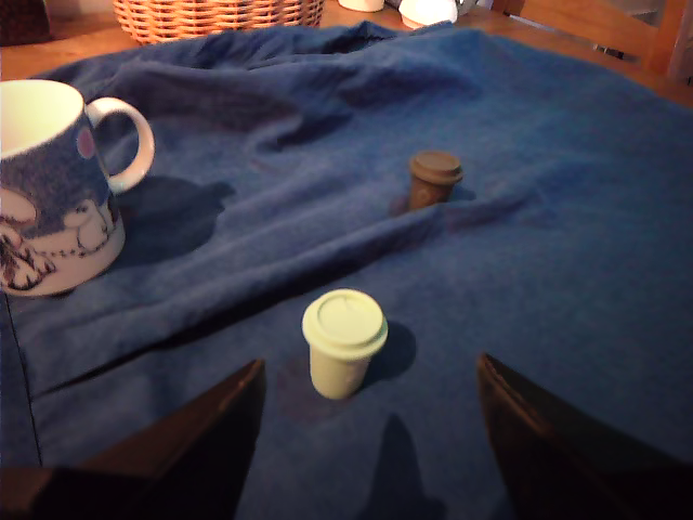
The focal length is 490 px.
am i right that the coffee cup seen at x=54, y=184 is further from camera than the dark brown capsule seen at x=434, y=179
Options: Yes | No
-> No
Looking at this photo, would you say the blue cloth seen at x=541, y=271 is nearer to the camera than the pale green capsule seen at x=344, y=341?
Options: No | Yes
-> No
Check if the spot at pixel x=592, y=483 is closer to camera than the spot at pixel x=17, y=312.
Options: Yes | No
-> Yes
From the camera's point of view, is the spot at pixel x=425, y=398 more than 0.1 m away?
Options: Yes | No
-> Yes
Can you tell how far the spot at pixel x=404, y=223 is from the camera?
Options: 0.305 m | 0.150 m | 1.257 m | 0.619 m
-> 0.305 m
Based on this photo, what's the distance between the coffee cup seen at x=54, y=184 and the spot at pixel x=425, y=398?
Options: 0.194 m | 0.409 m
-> 0.194 m
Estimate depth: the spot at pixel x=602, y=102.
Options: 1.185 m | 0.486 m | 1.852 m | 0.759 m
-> 0.486 m
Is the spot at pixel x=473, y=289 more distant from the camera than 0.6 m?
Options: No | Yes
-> No
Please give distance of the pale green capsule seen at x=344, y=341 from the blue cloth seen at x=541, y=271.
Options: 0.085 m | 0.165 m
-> 0.165 m
